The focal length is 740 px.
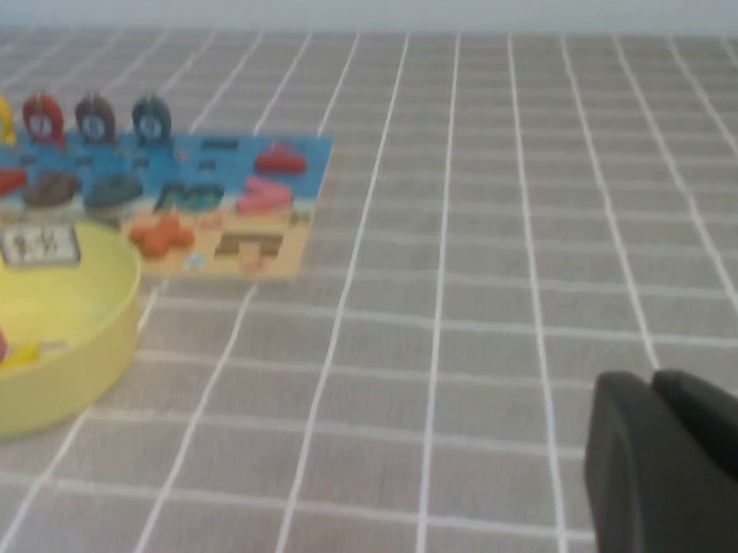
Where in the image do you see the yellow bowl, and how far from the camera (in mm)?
(86, 350), 290 mm

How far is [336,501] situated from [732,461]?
0.671ft

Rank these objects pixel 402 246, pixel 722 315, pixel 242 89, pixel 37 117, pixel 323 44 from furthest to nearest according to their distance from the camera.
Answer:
pixel 323 44 > pixel 242 89 > pixel 37 117 > pixel 402 246 > pixel 722 315

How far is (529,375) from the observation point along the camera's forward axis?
326 mm

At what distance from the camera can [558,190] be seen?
1.509ft

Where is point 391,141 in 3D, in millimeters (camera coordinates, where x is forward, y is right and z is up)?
(527, 16, 96)

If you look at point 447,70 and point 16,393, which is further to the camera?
point 447,70

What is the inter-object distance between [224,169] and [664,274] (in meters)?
0.275

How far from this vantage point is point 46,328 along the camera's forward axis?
1.180 ft

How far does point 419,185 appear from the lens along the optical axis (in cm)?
47.2

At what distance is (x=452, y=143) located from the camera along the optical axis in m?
0.520

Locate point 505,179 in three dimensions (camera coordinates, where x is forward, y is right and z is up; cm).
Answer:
(47.4, 8.7, 6.2)

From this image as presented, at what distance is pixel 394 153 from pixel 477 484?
28.6cm

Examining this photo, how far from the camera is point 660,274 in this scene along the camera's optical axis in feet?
1.264

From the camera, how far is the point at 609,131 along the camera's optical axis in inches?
20.72

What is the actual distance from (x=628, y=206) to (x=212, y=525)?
30.2 centimetres

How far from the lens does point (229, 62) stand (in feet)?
2.217

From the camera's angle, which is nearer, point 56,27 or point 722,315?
point 722,315
